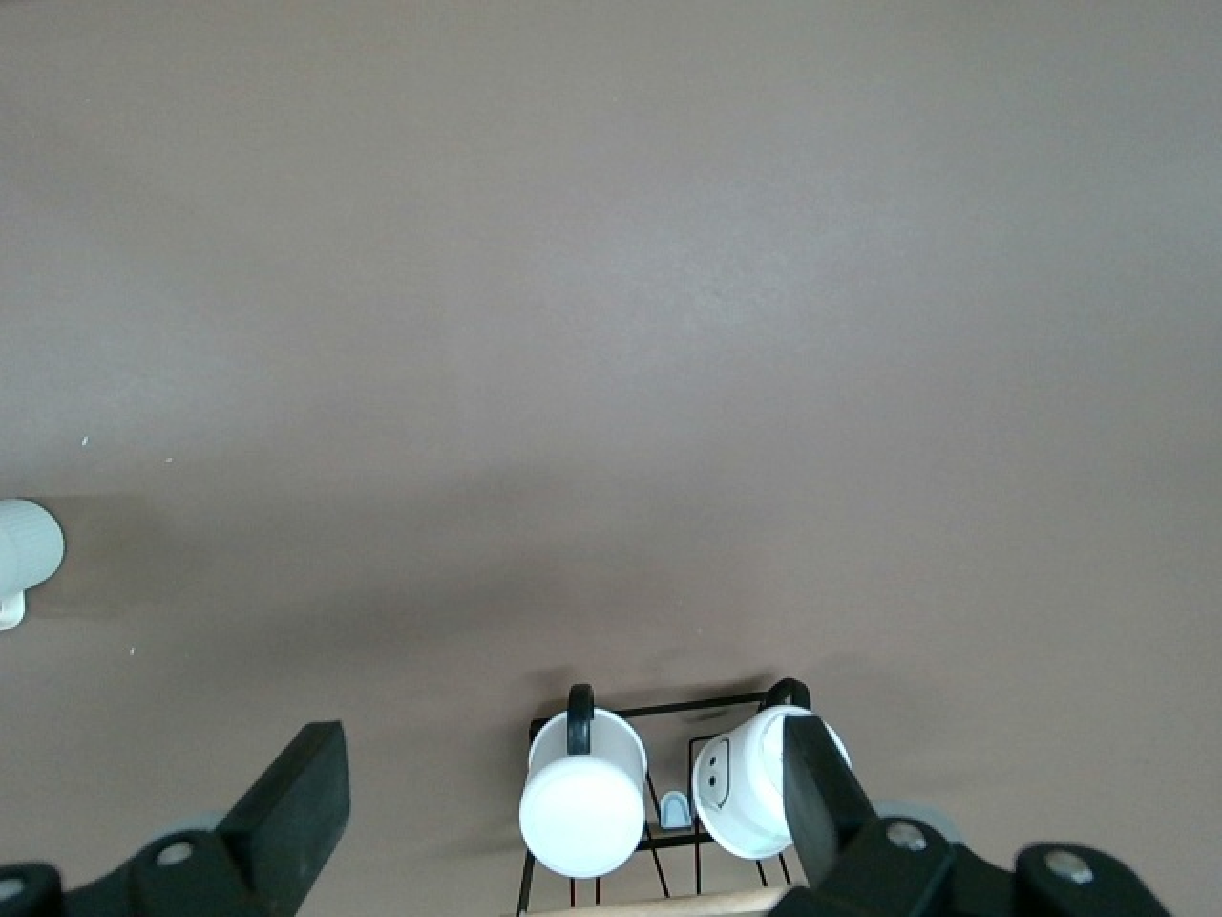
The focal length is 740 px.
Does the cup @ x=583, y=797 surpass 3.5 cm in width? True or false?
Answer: True
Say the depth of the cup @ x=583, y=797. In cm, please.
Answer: The camera is 51.4 cm from the cup @ x=583, y=797.
